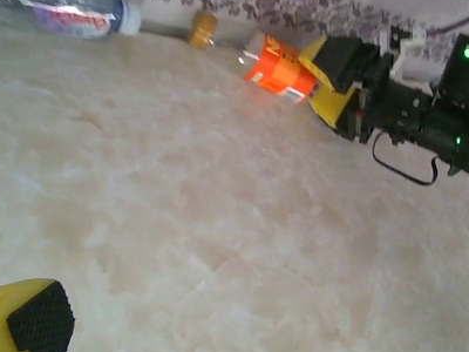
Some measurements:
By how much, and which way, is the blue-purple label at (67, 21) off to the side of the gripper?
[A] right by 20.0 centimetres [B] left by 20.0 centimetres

B

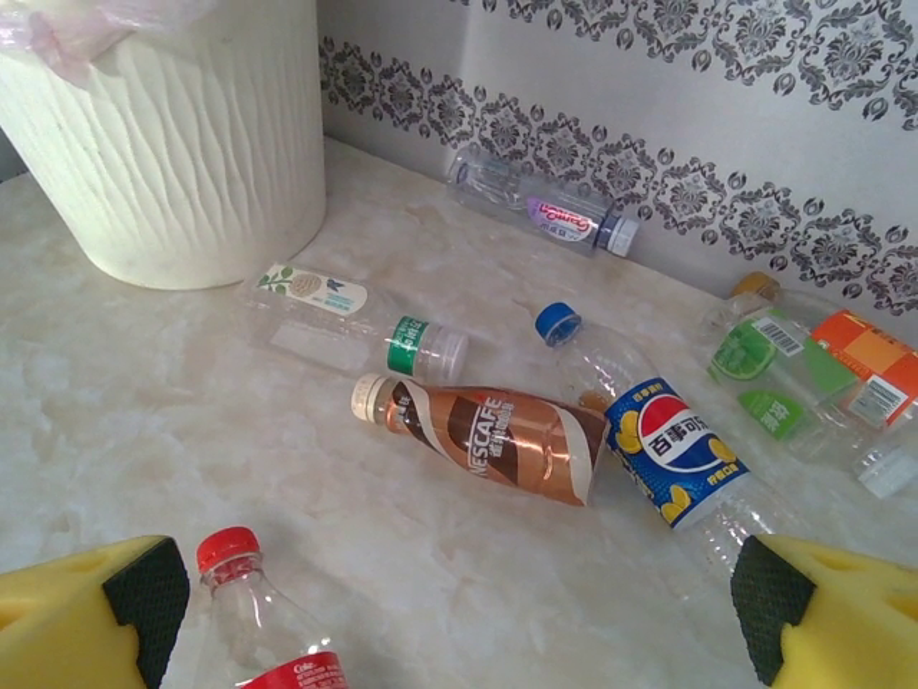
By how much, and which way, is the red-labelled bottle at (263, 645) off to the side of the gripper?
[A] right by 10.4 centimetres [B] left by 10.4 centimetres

B

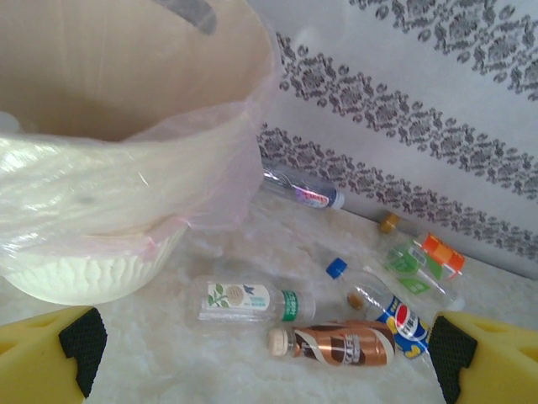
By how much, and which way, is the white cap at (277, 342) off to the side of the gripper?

Right by 1.5 centimetres

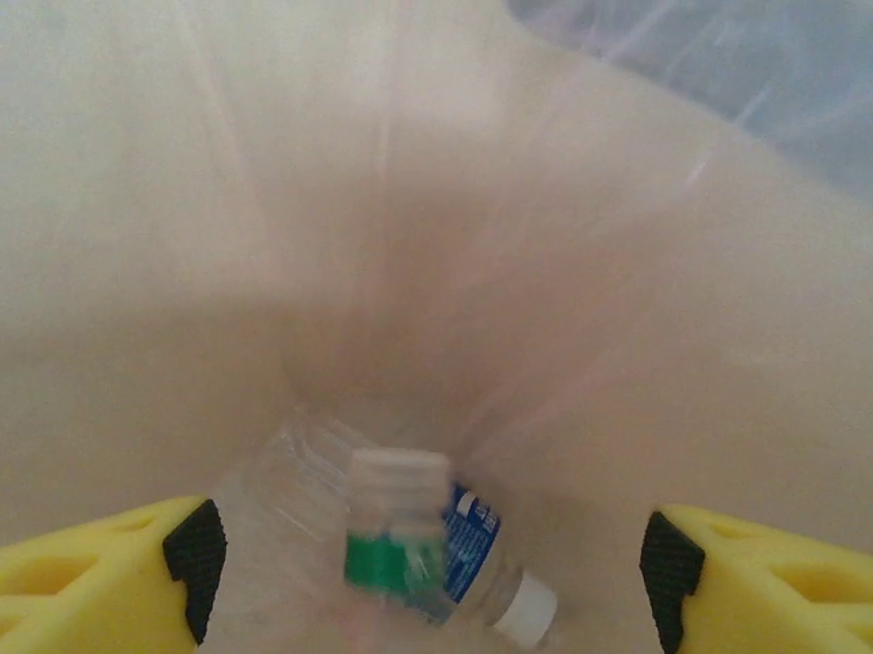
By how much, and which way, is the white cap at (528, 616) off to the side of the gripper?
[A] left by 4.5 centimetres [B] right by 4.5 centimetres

B

